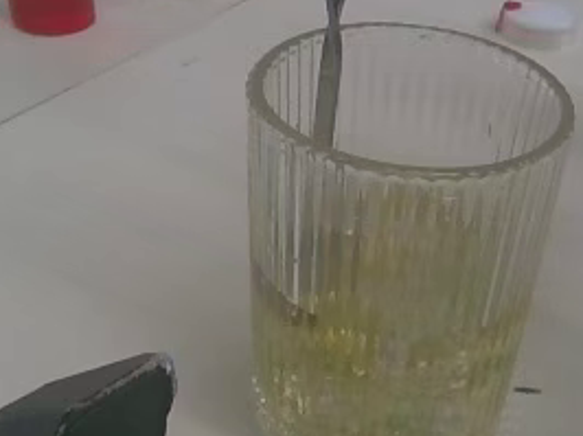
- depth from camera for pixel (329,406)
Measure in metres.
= 0.193
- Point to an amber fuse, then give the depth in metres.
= Not in this picture.
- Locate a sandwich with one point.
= Not found.
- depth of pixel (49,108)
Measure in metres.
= 0.357
